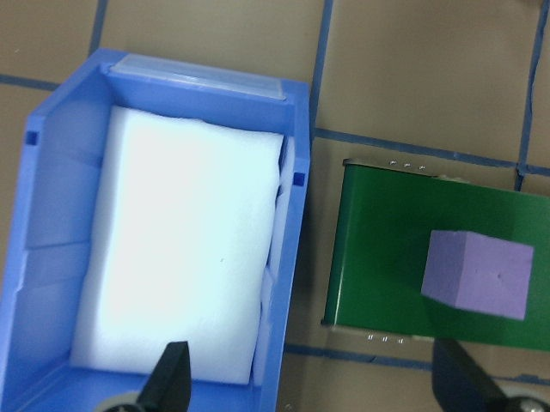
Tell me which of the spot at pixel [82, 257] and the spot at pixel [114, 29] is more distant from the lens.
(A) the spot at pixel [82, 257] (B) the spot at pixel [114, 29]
B
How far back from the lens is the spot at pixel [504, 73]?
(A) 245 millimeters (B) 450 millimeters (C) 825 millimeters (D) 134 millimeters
B
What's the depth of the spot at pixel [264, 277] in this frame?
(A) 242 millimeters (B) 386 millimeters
B
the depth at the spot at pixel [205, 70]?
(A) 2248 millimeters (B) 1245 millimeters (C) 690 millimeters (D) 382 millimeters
D
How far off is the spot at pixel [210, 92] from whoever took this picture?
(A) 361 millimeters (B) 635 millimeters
A
